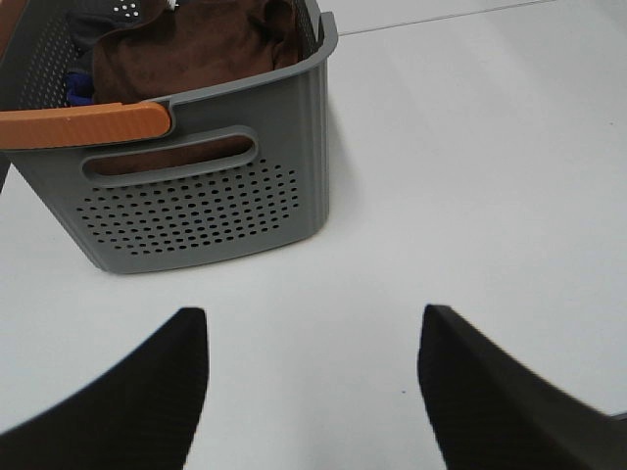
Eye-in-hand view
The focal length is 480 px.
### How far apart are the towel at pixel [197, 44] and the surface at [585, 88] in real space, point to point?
18.3 inches.

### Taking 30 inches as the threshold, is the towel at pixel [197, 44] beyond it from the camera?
No.

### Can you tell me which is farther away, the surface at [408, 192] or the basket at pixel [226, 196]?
The surface at [408, 192].

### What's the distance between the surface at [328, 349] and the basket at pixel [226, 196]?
5.9 inches.

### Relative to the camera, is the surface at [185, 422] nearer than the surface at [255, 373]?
Yes.

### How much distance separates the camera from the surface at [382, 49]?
26.9 inches.

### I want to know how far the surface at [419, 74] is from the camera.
25.2 inches.

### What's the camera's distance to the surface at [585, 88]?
23.5 inches.

